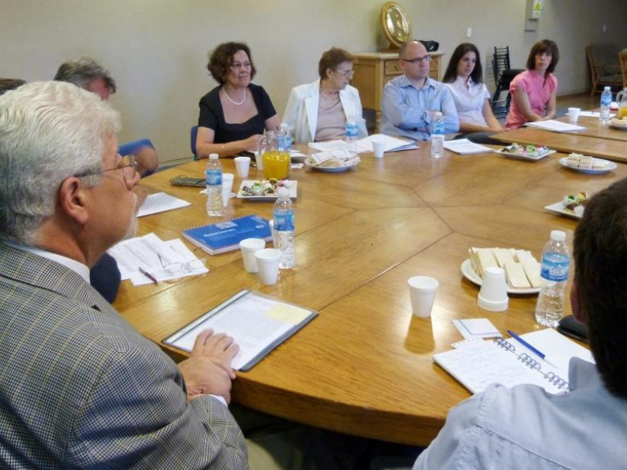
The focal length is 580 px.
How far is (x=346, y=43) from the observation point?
6.31 metres

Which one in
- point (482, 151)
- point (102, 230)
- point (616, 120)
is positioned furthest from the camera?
point (616, 120)

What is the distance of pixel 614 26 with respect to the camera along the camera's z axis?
10897 mm

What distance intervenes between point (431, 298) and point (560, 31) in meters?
9.75

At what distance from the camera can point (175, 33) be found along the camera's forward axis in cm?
489

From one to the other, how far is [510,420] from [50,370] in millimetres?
595

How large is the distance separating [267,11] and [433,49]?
2211 mm

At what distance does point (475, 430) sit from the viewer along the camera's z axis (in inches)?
26.1

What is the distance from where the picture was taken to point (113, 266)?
57.0 inches

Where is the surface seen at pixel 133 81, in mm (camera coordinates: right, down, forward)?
(-1491, -1269, 4751)

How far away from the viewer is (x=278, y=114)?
5.91 meters

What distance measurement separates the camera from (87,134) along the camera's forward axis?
999mm

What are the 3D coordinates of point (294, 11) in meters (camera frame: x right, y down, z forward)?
(-0.19, -2.20, 5.70)

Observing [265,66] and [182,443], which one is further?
[265,66]

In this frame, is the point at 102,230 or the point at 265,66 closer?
the point at 102,230

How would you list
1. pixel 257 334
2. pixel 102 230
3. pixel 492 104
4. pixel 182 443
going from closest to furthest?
pixel 182 443, pixel 102 230, pixel 257 334, pixel 492 104

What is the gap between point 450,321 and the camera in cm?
134

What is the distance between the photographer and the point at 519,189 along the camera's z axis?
2403 mm

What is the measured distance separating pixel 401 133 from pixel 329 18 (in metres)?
2.74

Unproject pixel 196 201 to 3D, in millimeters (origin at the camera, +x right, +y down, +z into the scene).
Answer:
(-454, -131, 2239)

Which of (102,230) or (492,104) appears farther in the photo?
(492,104)

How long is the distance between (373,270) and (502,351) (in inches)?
18.9

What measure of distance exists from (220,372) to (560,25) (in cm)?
1014
